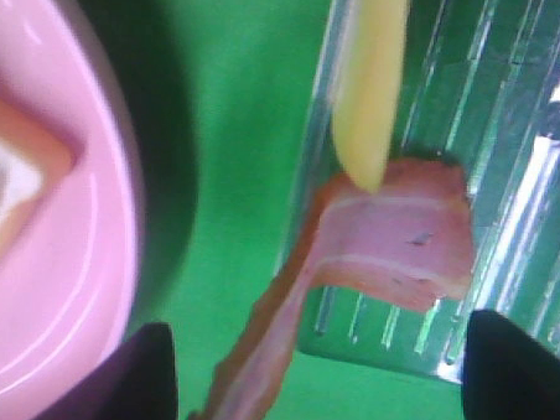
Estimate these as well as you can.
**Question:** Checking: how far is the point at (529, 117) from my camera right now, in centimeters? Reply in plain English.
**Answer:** From the viewpoint of this photo, the point at (529, 117) is 17.5 cm away.

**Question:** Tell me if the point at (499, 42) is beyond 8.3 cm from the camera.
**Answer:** yes

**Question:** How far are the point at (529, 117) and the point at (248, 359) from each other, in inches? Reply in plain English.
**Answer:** The distance of the point at (529, 117) from the point at (248, 359) is about 4.3 in.

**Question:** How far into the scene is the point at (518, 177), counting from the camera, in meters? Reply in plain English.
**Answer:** The camera is separated from the point at (518, 177) by 0.182 m.

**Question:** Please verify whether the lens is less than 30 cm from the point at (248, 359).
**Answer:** yes

